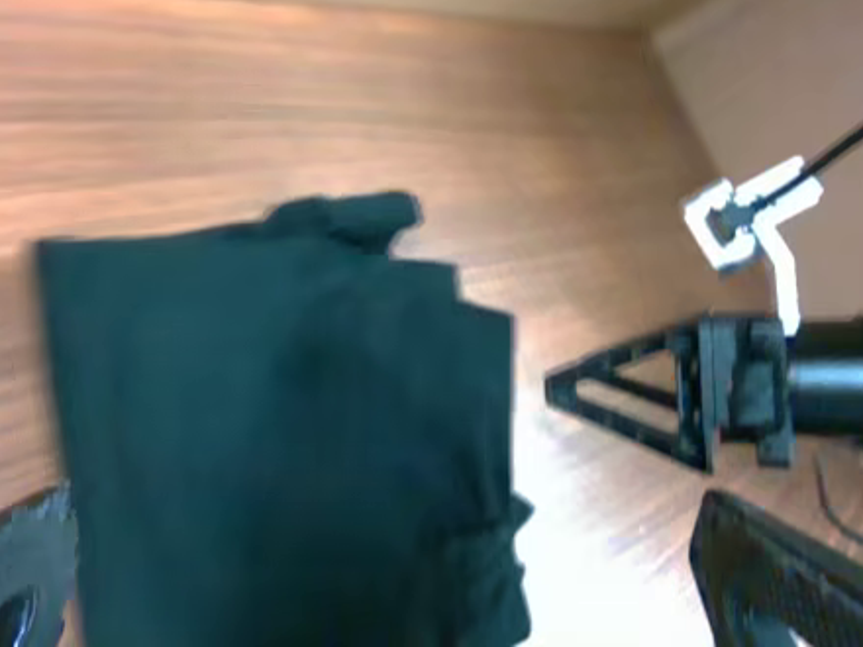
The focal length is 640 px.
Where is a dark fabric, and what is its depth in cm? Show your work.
Pixel: (281, 369)
Edges: (65, 450), (508, 413)
Size in the image = √((508 − 65)² + (450 − 413)²) = 445 px
Real size ≈ 25.2 cm
Distance = focal length × real size ÷ size in the image = 640 × 25.2 ÷ 445 = 36.2 cm
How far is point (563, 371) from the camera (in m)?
0.301
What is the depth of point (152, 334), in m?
0.326
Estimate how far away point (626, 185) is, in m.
0.667
